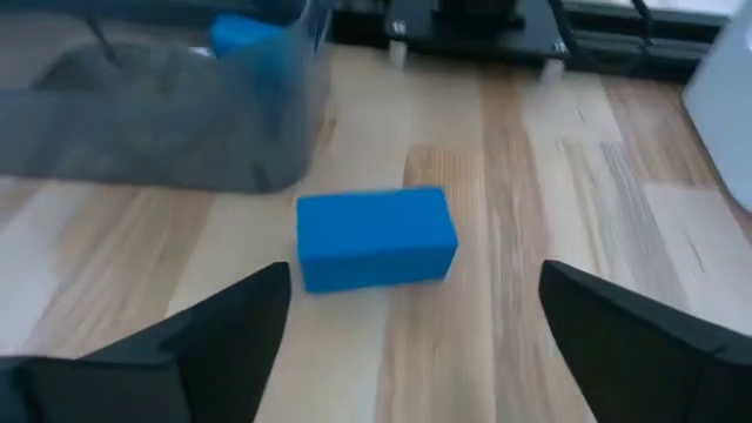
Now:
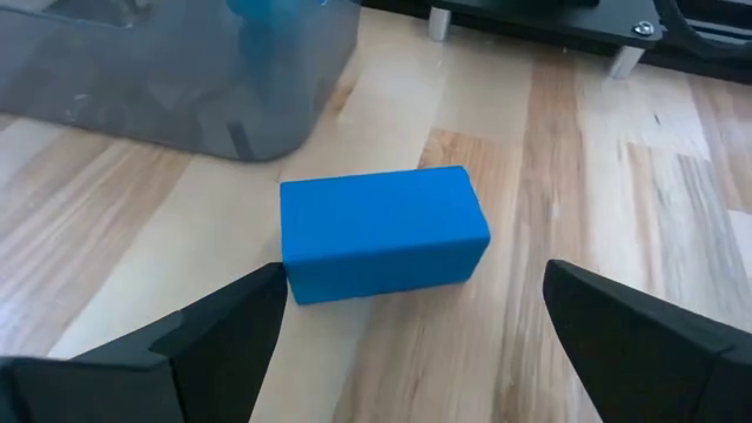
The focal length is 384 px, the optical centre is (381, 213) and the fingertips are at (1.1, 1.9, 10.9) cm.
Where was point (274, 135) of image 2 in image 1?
[282, 168]
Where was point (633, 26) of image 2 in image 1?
[552, 43]
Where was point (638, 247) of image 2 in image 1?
[580, 219]
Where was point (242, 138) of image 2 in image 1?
[261, 173]
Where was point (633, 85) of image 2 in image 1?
[560, 88]
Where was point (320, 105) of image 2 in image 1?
[314, 139]
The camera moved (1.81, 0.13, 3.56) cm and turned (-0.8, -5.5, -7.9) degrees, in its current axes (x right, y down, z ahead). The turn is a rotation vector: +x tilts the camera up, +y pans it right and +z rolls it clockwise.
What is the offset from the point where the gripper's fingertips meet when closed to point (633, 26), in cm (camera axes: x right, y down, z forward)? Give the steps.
In image 1: (552, 43)
Lens distortion: small
With the camera's turn undone = (552, 43) rotated by (0.8, 5.5, 7.9) degrees = (623, 57)
Parallax in y = 57 - 26 = 31 px
Pixels from centre = 57 - 213 = -156 px
Depth = (focal length * move down - pixels from centre * move ahead) / parallax = (384 * 0.13 - (-156) * 3.56) / 31 = (49.92 - (-555.36)) / 31 = 605.28 / 31 = 19.5 cm
Right of the camera ~ 13.0 cm
Down from the camera ~ -9.6 cm
From the fingertips = (right, down, depth) - fingertips = (13.0, -9.6, 19.5) - (1.1, 1.9, 10.9) = (11.9, -11.5, 8.6) cm
Would the fingertips close on that exact spot? no
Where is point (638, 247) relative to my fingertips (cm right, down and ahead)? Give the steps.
In image 1: (580, 219)
Lens distortion: small, but there's too little parallax to triangulate reliably
Depth ~ 14.7 cm
Right of the camera ~ 10.0 cm
Down from the camera ~ 1.3 cm
From the fingertips = (right, down, depth) - fingertips = (10.0, 1.3, 14.7) - (1.1, 1.9, 10.9) = (8.9, -0.6, 3.8) cm
Would the fingertips close on that exact spot? no
